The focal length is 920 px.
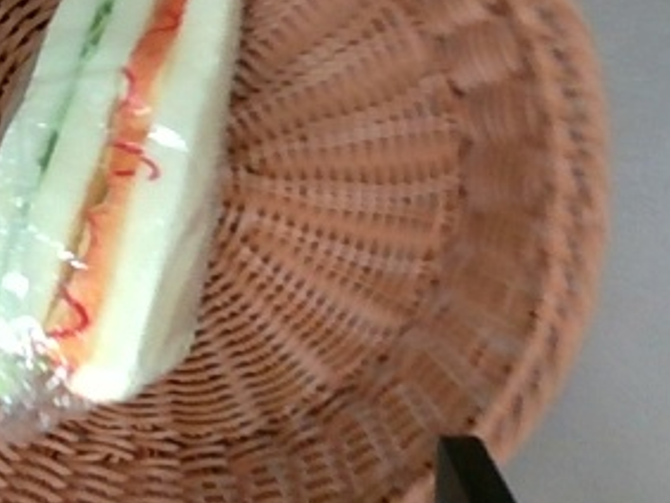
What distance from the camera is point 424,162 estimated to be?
309 millimetres

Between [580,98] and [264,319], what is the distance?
0.136 metres

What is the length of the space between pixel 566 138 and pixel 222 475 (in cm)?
17.9

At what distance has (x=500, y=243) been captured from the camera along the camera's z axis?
0.296 metres

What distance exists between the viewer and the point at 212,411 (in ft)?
1.146

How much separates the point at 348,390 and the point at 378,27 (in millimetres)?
130

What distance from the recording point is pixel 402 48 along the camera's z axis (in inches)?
11.73

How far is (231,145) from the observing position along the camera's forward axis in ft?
1.002

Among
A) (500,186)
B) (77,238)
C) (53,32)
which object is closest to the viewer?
(77,238)

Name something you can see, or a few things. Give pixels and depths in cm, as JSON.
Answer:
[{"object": "sandwich", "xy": [100, 164], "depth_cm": 23.4}]

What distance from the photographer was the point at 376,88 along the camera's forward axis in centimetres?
29.9

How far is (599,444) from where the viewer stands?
1.201 feet

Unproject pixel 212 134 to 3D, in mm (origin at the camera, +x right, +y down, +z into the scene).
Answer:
(-34, -33, 256)

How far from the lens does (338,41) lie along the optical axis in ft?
0.965

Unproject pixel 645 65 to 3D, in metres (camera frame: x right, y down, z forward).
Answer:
(0.104, -0.063, 0.310)

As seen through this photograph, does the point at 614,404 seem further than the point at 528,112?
Yes

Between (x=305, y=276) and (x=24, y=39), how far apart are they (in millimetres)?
125

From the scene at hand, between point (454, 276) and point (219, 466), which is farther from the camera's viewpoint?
point (219, 466)
